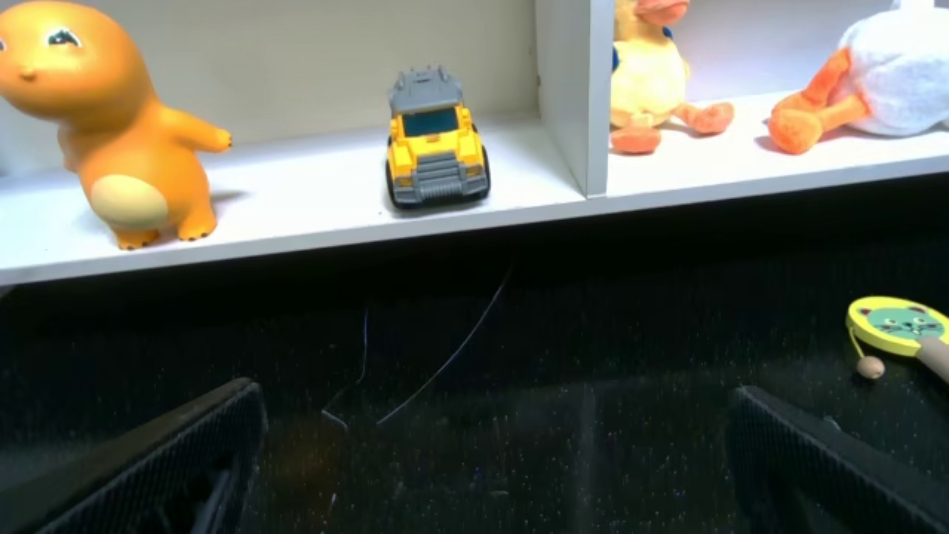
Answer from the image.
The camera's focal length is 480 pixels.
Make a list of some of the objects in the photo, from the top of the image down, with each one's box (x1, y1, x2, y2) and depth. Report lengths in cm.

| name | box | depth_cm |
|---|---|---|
| yellow duck plush toy | [611, 0, 734, 154] | 32.4 |
| white plush toy | [770, 0, 949, 154] | 28.1 |
| orange dinosaur figurine | [0, 1, 231, 251] | 24.2 |
| yellow toy truck | [386, 67, 491, 209] | 28.0 |
| white shelf | [606, 93, 949, 212] | 29.5 |
| white shelf | [0, 119, 589, 286] | 34.4 |
| yellow rattle drum | [847, 297, 949, 383] | 29.2 |

